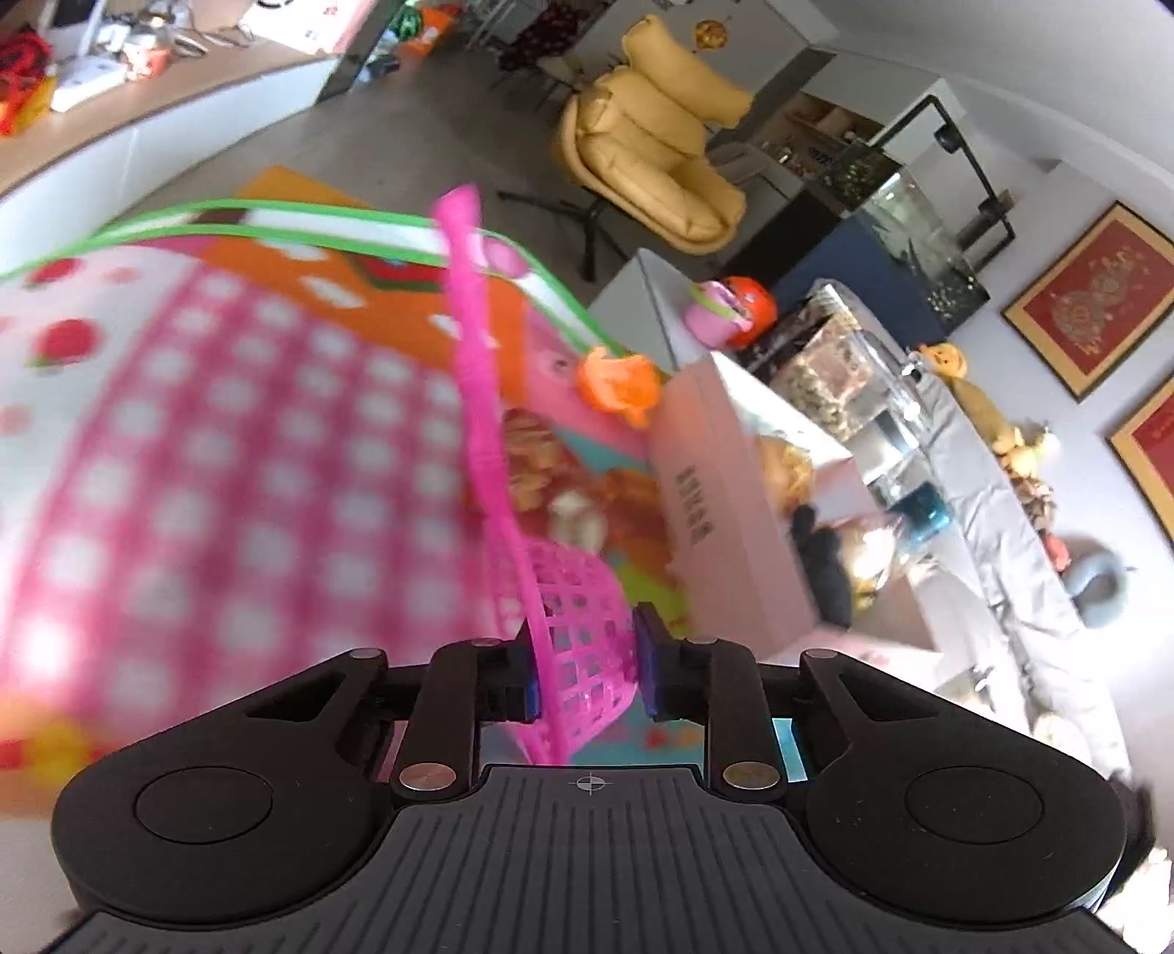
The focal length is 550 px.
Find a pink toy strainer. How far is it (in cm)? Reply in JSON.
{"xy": [580, 639], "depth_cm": 12.2}
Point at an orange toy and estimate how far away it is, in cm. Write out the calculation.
Location: (617, 382)
Edges: (579, 363), (658, 402)
Span in pixels = √((658 - 579)² + (402 - 363)²) = 88 px
Real span ≈ 5.7 cm
Depth = focal length · real span / span in pixels = 550 · 5.7 / 88 = 35.6 cm
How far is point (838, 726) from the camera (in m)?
0.069
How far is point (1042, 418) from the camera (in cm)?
182.9
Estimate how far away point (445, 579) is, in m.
0.200
